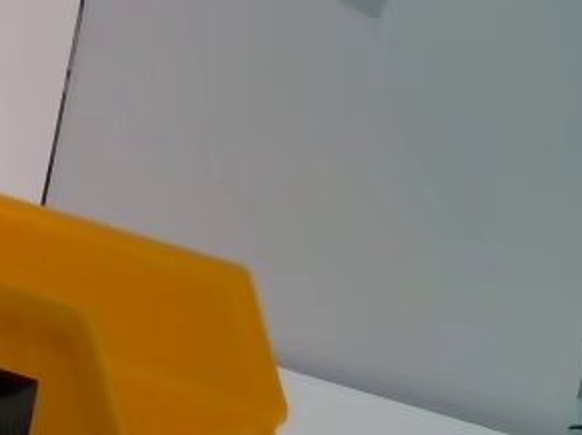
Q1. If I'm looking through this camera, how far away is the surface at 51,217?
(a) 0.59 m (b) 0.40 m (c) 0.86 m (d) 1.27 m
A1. (a)

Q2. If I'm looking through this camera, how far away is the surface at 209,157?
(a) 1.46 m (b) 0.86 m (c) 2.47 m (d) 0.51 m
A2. (b)

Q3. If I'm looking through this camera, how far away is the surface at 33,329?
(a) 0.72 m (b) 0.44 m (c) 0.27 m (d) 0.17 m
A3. (b)

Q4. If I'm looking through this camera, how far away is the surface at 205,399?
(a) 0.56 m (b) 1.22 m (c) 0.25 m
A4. (a)

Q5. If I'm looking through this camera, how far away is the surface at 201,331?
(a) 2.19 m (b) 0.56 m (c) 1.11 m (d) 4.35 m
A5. (b)

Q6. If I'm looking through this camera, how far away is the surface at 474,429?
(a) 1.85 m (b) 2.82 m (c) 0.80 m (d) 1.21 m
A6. (c)

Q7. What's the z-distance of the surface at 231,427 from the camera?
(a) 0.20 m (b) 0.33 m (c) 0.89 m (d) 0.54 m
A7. (d)

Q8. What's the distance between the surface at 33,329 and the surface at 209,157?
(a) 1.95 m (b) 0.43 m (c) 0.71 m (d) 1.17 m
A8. (b)

